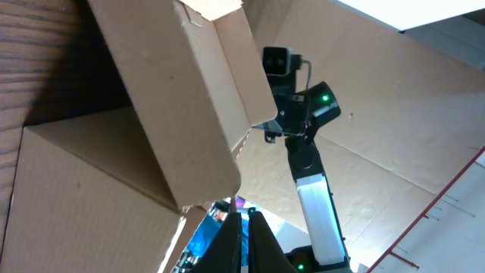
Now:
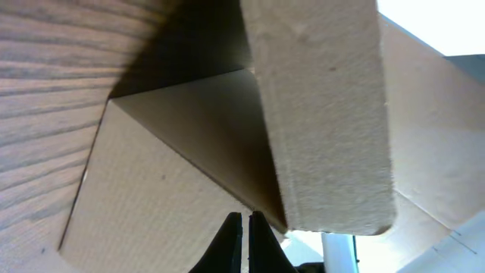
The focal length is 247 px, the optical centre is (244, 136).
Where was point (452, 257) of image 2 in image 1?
[453, 223]
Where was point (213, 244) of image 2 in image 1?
on the gripper
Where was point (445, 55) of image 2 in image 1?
[400, 30]
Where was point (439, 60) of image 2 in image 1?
[396, 35]
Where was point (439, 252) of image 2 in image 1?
[440, 221]
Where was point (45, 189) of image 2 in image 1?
out of view
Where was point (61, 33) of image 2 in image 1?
out of view
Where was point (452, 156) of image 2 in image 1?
[424, 124]
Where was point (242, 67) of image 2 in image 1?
hidden
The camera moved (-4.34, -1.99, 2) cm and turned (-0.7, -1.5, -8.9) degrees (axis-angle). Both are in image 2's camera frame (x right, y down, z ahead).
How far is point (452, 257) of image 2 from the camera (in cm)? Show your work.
In image 1: (453, 223)
Lens distortion: small
Without the rotation = (453, 223) rotated by (0.7, 1.5, 8.9) degrees = (447, 254)
Shift in x = 447 - 452 = -5 px, too small to triangulate
Estimated depth: about 277.8 cm
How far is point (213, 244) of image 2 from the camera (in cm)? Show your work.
In image 1: it moves with the camera, so can't triangulate
Estimated depth: about 6.7 cm
